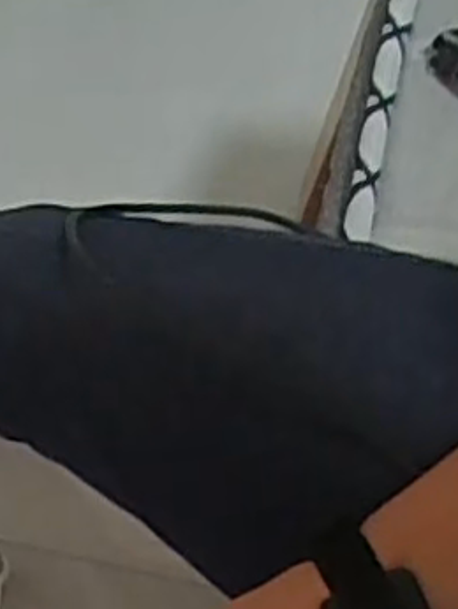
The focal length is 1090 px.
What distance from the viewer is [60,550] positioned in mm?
908

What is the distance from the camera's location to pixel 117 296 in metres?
0.50

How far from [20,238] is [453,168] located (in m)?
0.26

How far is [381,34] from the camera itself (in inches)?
26.03

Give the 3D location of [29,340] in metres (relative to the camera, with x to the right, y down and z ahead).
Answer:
(-0.094, 0.017, 0.504)

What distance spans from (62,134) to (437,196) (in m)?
0.90

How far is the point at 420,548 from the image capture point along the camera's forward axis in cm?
38.7

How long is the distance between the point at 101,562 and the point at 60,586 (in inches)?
2.03

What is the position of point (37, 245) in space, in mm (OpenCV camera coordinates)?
(-88, -27, 502)

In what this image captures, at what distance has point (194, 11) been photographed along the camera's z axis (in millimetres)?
1269

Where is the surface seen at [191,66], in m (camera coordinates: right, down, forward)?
(-0.050, -0.291, 1.390)

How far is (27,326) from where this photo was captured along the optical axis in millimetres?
501

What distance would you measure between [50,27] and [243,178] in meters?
0.29

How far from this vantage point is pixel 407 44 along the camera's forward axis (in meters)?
0.66

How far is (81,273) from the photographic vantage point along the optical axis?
19.58 inches

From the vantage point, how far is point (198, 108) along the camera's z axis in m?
1.50
